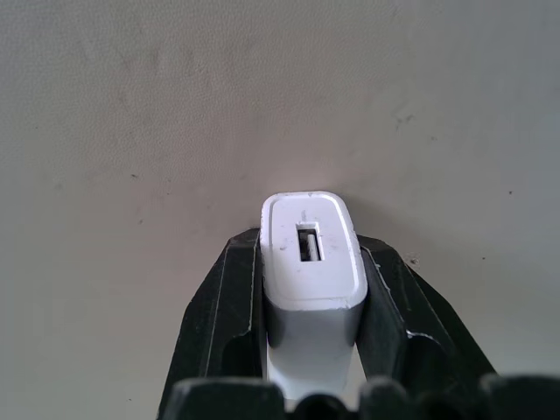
[request] How far would I have to move to get from the spot at (x=157, y=125) to the spot at (x=266, y=90) in a straight line, in cm?
[reply] 2.9
[request] how far away is the spot at (x=225, y=51) from the spot at (x=465, y=60)
In cm, please.
[reply] 6.0
[request] Range to the spot at (x=537, y=29), in cm?
[reply] 8.4
[request] What's the range from the camera to the spot at (x=225, y=51), in cm?
[reply] 7.9
[request] Depth to the spot at (x=495, y=124), please. In cm, please.
[reply] 9.8
[request] Check whether the distance from the camera to the spot at (x=80, y=236) is below 7.8 cm.
[reply] No.
[request] How far away from the viewer does the spot at (x=266, y=90) sit, in cm?
[reply] 8.5
[request] what depth is the spot at (x=157, y=125) at
In cm, please.
[reply] 8.8
